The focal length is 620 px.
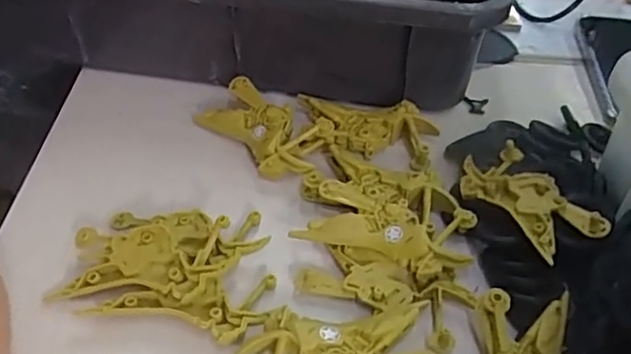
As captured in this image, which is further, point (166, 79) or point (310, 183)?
point (166, 79)

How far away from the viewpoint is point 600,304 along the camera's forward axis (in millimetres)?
328

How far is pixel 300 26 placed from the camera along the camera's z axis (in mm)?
432

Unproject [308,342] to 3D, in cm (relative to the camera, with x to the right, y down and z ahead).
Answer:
(-0.4, 8.3, 31.3)

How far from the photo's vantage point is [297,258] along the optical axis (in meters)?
0.387

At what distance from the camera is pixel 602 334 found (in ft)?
1.064

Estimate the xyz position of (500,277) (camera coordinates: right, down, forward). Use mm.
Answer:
(107, 58, 361)

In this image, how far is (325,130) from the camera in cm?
42.2

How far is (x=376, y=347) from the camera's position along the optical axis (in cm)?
32.1

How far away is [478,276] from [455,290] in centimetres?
3.0

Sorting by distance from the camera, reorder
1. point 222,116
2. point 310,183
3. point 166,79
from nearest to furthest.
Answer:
point 310,183, point 222,116, point 166,79

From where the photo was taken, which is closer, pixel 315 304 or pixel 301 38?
pixel 315 304

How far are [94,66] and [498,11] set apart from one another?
1.024ft

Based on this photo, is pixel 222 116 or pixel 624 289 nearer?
pixel 624 289

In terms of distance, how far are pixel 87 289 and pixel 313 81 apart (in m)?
0.233

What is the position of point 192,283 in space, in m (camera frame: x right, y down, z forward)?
(-0.067, 0.058, 0.340)

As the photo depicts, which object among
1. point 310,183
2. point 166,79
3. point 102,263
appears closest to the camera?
point 102,263

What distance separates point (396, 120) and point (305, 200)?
0.090 metres

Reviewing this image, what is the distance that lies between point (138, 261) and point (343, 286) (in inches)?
4.60

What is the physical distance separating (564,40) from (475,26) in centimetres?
21.1

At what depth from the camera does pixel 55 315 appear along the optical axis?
0.344 m

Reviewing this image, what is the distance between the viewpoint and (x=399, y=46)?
44.3 centimetres

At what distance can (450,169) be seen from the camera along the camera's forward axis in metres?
0.451
